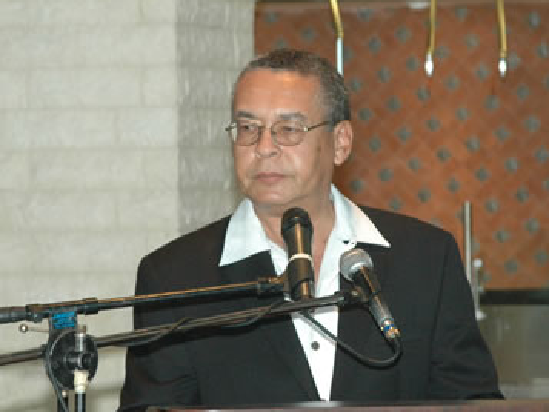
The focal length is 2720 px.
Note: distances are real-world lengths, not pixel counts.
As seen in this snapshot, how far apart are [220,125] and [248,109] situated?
10.3 feet

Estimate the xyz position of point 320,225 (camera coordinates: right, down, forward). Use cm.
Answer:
(8, 3, 485)

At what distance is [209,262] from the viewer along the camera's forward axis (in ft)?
15.6

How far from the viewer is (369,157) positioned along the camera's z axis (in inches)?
510

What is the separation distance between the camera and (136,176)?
7.36 m

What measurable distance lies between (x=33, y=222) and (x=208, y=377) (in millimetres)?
2999

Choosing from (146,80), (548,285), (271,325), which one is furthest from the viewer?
(548,285)

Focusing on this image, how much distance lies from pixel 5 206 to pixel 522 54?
553 cm

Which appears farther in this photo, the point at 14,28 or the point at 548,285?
the point at 548,285

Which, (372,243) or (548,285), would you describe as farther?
(548,285)

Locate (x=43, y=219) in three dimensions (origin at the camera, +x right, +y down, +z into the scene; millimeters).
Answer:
(-631, 36, 7448)

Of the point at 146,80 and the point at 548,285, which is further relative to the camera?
the point at 548,285

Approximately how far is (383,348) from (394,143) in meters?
8.45

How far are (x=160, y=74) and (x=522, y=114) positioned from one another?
553 centimetres

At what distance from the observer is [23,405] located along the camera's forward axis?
7497mm

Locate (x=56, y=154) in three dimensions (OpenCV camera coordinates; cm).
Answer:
(-60, -14, 744)

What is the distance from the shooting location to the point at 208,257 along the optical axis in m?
4.78

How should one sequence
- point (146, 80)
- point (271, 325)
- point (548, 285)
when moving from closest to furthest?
point (271, 325), point (146, 80), point (548, 285)

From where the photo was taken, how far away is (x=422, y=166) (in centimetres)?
1287

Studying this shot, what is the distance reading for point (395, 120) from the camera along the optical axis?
1292 centimetres

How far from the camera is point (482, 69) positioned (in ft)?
41.7

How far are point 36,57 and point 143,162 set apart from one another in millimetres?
427

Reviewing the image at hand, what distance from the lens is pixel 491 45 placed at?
41.6 ft
